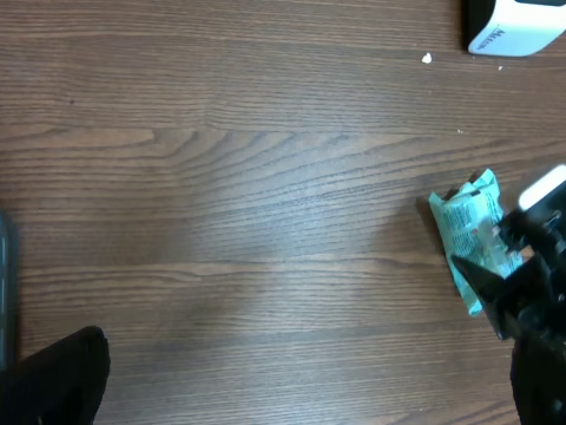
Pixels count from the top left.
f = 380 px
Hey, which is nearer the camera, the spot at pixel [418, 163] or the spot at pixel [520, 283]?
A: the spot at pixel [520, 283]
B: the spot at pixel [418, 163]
A
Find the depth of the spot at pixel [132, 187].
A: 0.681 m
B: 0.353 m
B
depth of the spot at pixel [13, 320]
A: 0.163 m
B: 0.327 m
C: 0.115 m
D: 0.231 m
B
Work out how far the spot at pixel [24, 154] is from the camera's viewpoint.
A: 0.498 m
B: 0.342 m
B
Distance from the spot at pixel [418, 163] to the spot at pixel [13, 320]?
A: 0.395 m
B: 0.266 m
A
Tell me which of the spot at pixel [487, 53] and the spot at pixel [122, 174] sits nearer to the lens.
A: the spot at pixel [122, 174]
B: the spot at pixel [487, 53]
A
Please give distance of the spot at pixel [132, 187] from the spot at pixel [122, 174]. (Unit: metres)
0.015 m
